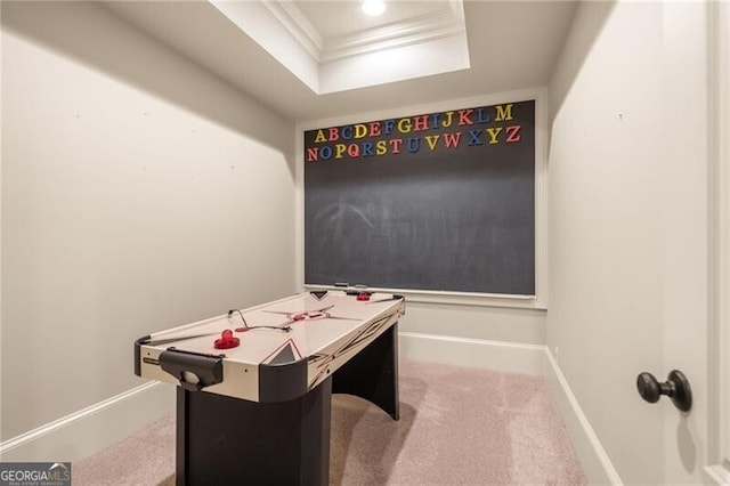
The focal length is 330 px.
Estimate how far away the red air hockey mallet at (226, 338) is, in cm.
128.3
